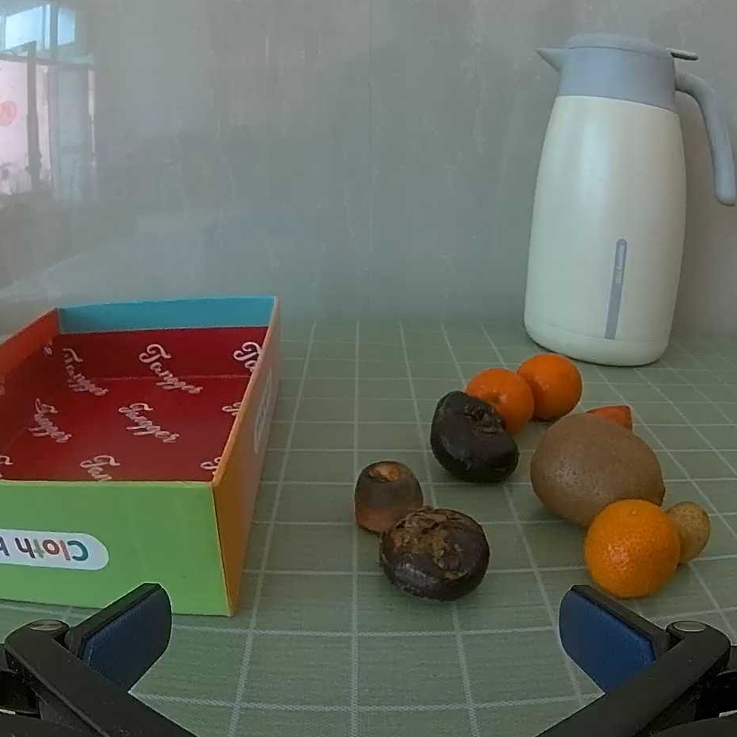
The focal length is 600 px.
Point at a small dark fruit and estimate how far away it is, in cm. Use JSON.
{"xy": [387, 491], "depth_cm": 24.8}
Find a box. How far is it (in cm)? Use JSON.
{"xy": [91, 462], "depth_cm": 30.1}
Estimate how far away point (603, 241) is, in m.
0.40
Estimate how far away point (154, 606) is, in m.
0.12
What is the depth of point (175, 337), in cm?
39.2
